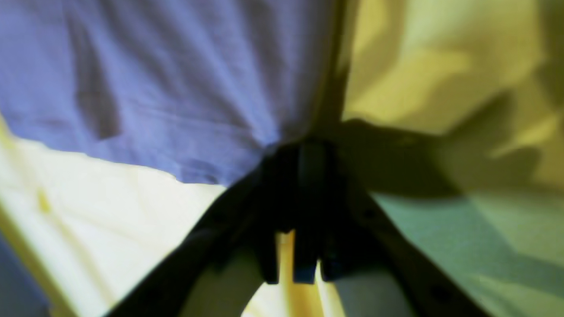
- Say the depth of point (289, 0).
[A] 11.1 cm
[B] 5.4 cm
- [A]
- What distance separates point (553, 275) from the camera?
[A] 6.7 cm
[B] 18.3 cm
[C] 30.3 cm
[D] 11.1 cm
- [D]
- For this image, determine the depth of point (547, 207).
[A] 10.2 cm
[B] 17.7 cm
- [A]
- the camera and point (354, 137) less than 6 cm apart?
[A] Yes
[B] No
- [B]
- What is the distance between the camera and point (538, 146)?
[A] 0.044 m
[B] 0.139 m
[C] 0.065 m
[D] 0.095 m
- [D]
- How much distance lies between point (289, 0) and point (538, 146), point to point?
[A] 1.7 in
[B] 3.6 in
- [B]
